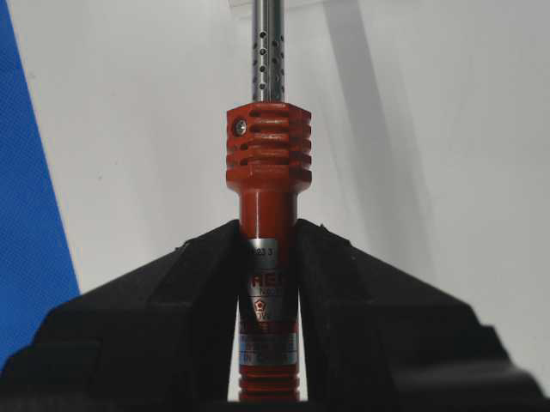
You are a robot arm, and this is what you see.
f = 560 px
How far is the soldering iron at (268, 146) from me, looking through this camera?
151 mm
